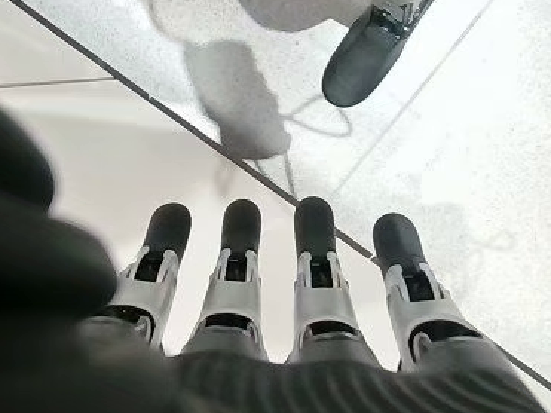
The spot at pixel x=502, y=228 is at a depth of 62.0 cm.
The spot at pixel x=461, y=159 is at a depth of 59.7 cm.
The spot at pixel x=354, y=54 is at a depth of 53.4 cm.
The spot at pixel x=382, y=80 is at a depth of 57.4 cm.
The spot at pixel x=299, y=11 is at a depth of 55.1 cm.
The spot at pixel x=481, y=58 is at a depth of 56.3 cm.
